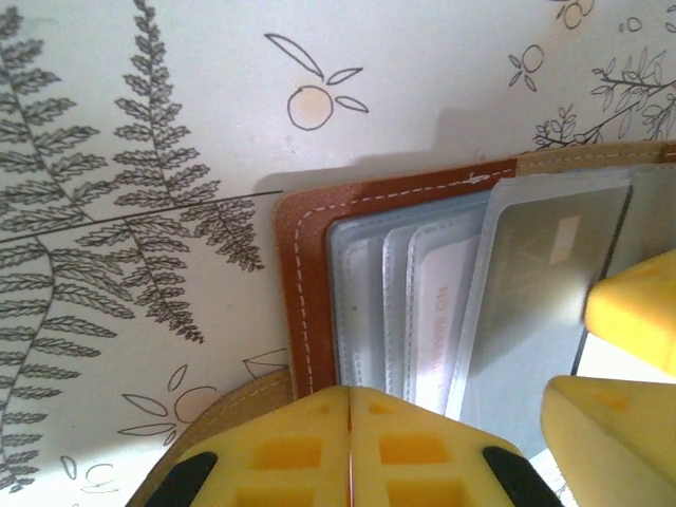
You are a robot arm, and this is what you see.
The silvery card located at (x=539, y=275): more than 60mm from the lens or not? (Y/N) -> Y.
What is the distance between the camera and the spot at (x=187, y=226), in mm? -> The spot at (x=187, y=226) sits about 74mm away.
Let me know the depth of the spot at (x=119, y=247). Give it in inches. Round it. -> It's roughly 3in from the lens.
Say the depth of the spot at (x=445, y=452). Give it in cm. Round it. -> I'd say 7cm.
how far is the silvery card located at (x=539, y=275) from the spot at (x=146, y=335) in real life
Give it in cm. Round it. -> Close to 9cm.
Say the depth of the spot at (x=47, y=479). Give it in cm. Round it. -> About 8cm.
